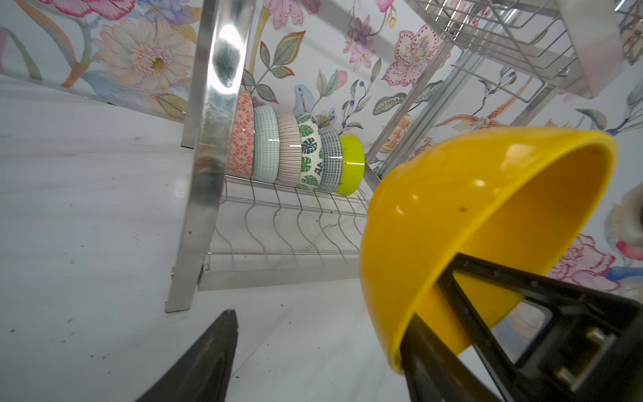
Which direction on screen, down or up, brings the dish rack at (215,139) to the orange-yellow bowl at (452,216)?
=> down
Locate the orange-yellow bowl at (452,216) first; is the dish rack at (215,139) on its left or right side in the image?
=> left
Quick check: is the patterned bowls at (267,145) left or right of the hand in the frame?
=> left
